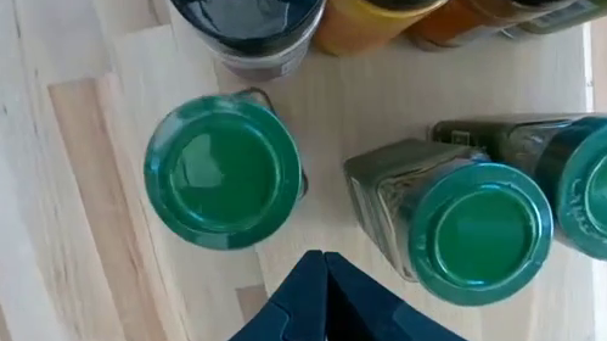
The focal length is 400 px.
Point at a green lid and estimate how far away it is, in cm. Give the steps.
Pixel: (481, 230)
Endpoints: (480, 163), (480, 305)
Span in the image = 305 - 163 = 142 px
Real span: about 4.4 cm
Depth = focal length * real span / span in the image = 400 * 4.4 / 142 = 12.4 cm
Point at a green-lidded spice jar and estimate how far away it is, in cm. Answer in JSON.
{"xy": [454, 212], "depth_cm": 11.6}
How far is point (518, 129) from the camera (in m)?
0.14
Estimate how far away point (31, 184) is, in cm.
26.0
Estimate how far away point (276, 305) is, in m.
0.07
